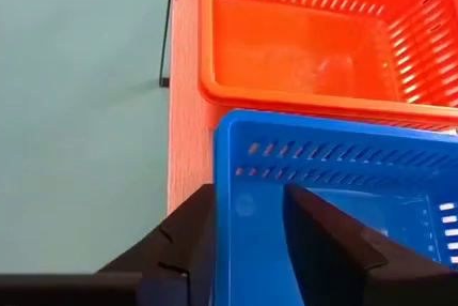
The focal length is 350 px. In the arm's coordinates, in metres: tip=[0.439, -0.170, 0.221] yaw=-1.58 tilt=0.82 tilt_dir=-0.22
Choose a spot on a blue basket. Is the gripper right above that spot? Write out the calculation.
Blue basket: pixel (452, 192)
Going straight down, the gripper lands at: (181, 271)
Error right in the image ≈ 0.123 m
Error up in the image ≈ 0.026 m
Image right, in the arm's axes = (cos(yaw), sin(yaw)) = (cos(-1.58), sin(-1.58)) = (-0.009, -1.000)
Image up, in the arm's axes = (-sin(yaw), cos(yaw)) = (1.000, -0.009)
Move = error right × image right + error up × image up = 0.123 × (-0.009, -1.000) + 0.026 × (1.000, -0.009) = (0.025, -0.123) m
Target = tip + move = (0.439, -0.170) + (0.025, -0.123) = (0.464, -0.293) m
Length of the move = √(0.025² + (-0.123)²) = 0.126 m
Lined up (within 0.02 m)? 0.126 ≥ 0.02, so no
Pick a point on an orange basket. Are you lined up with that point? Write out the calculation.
Orange basket: pixel (345, 37)
Going straight down, the gripper lands at: (181, 271)
Error right in the image ≈ 0.086 m
Error up in the image ≈ 0.137 m
Image right, in the arm's axes = (cos(yaw), sin(yaw)) = (cos(-1.58), sin(-1.58)) = (-0.009, -1.000)
Image up, in the arm's axes = (-sin(yaw), cos(yaw)) = (1.000, -0.009)
Move = error right × image right + error up × image up = 0.086 × (-0.009, -1.000) + 0.137 × (1.000, -0.009) = (0.136, -0.087) m
Target = tip + move = (0.439, -0.170) + (0.136, -0.087) = (0.575, -0.257) m
Length of the move = √(0.136² + (-0.087)²) = 0.161 m
Lined up (within 0.02 m)? 0.161 ≥ 0.02, so no
